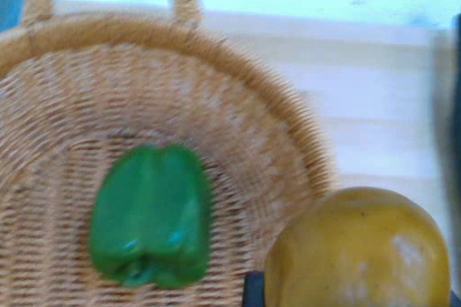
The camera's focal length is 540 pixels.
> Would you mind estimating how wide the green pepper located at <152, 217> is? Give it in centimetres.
7.0
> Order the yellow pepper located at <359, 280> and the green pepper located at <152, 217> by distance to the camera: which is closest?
yellow pepper
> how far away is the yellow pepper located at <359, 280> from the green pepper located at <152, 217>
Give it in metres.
0.185
